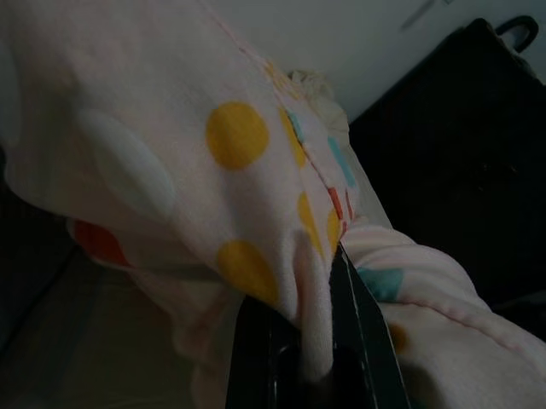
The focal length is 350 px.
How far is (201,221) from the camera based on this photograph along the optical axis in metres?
0.066

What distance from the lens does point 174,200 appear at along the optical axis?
6.5cm

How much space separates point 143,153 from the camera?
0.209 feet

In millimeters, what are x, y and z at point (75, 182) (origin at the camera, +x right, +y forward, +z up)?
(-46, 79, 5)

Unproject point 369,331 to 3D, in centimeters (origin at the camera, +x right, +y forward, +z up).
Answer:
(1.8, 6.7, -2.5)

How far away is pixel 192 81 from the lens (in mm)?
70

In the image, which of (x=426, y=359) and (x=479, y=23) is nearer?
(x=426, y=359)

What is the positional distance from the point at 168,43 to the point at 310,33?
891 mm

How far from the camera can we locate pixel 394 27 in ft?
2.973

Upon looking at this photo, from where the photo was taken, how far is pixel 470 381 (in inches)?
2.88

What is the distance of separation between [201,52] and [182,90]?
10mm

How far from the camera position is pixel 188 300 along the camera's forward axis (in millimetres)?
114

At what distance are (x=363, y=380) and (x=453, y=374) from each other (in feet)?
0.089

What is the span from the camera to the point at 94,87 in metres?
0.065

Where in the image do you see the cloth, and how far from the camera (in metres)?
[255, 195], 0.065 metres

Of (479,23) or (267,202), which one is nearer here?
(267,202)

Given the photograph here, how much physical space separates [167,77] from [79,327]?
13.08 inches
